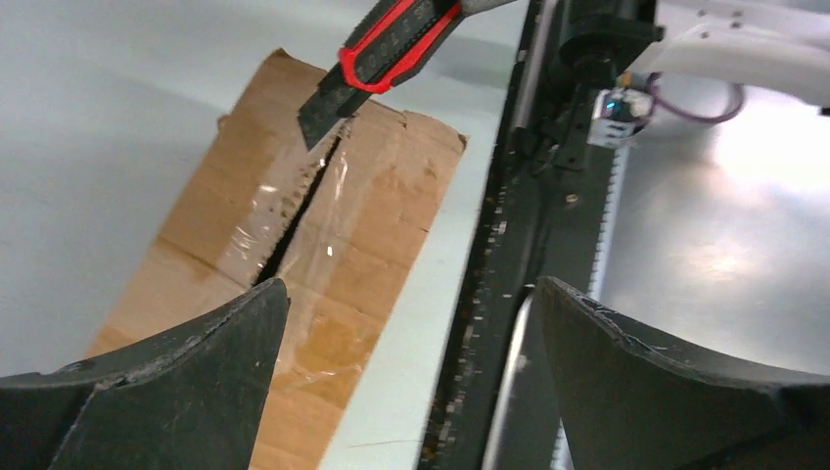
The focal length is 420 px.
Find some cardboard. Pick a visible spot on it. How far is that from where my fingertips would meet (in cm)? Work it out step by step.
Where the fingertips would meet: pixel (410, 286), depth ~ 14.9 cm
Cardboard: pixel (395, 151), depth ~ 23.9 cm
Forward = object depth - fingertip depth = 23.9 - 14.9 = 9.0 cm
Right of the fingertips ~ -1.0 cm
Down from the fingertips ~ -6.6 cm
Distance = sqrt(forward**2 + right**2 + down**2) = sqrt(9.0**2 + (-1.0)**2 + (-6.6)**2) = 11.2 cm
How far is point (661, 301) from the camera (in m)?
0.461
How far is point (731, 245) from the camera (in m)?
0.476
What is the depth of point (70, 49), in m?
0.449
